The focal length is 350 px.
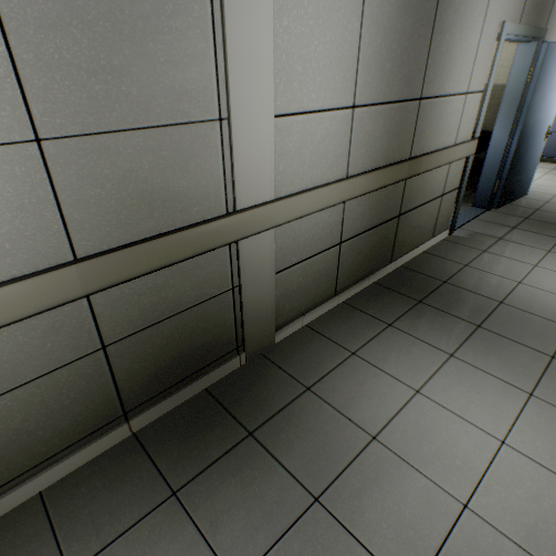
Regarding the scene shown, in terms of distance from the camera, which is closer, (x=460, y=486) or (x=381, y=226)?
(x=460, y=486)

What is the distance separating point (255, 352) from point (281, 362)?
0.20 meters

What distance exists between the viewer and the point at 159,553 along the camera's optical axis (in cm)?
153

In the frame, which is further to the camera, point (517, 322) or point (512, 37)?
point (512, 37)

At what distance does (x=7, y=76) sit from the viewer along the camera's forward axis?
3.71ft

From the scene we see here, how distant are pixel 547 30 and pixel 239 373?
5425 millimetres

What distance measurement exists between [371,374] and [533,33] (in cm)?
431

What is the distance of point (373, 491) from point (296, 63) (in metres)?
2.28

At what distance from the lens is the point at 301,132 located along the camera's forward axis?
216 centimetres

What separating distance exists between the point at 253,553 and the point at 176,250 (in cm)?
142

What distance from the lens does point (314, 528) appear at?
163 centimetres

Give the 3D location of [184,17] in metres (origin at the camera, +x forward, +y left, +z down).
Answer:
(1.45, 0.39, -1.08)

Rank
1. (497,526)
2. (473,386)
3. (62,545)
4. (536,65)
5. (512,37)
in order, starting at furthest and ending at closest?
1. (536,65)
2. (512,37)
3. (473,386)
4. (497,526)
5. (62,545)

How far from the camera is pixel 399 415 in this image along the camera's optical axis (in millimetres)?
2181

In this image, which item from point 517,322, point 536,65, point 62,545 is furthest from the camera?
point 536,65

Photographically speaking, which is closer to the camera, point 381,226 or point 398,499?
point 398,499

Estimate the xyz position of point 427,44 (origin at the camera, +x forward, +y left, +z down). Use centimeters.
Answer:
(276, -113, -178)

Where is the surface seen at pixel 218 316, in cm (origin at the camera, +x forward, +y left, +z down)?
(222, 38, 24)

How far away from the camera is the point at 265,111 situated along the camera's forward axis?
188 cm

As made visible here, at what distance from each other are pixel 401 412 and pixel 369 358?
48 centimetres

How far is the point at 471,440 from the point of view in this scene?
204 centimetres

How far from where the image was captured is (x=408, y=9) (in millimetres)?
2454

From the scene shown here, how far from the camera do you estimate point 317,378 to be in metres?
2.43
